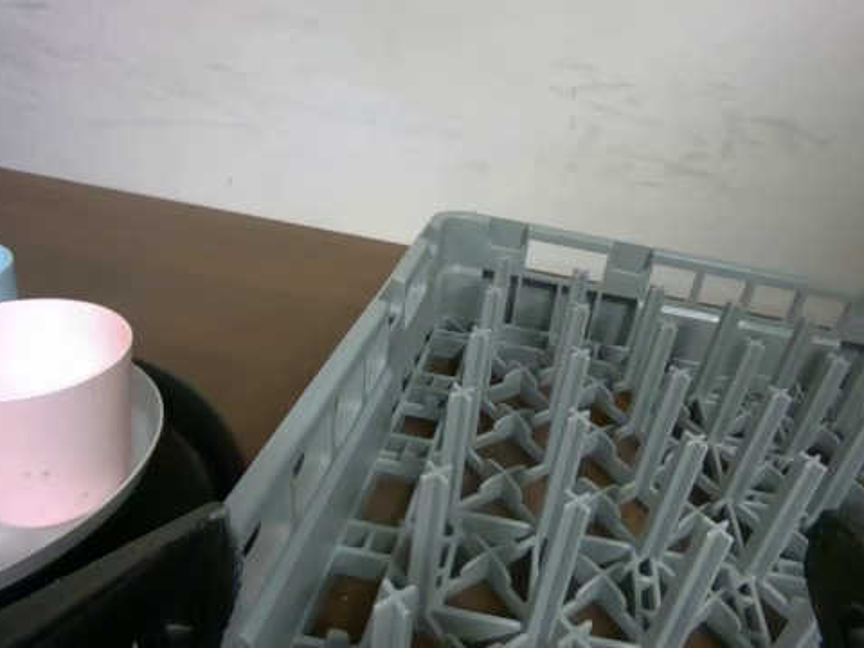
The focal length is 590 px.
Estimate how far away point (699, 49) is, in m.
0.518
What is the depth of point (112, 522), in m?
0.274
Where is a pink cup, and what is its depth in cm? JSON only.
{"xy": [38, 351], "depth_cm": 27.7}
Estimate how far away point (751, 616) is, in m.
0.270
